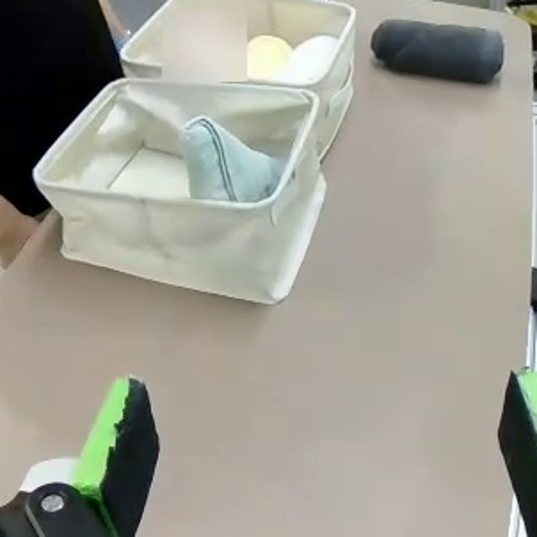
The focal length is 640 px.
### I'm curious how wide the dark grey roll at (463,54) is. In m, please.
0.086 metres

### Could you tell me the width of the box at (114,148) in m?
0.327 metres

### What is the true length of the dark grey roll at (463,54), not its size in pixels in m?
0.209 metres

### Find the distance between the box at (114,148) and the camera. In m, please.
0.822 metres

